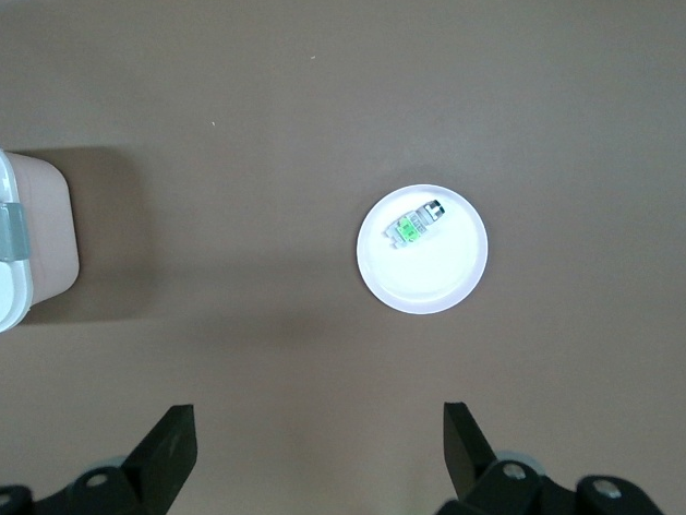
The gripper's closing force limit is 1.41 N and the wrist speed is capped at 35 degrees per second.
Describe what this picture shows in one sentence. A small clear and green component rests on a white plate on a plain grey-brown surface, with a pale plastic container at the left and two black gripper fingers at the bottom.
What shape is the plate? Round
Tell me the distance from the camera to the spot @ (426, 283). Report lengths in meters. The depth is 0.615 m.
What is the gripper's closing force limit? 1.41 N
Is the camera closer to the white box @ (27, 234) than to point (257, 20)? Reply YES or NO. YES
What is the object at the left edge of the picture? It is a whitish plastic container with a pale blue-grey clip, partly out of view.
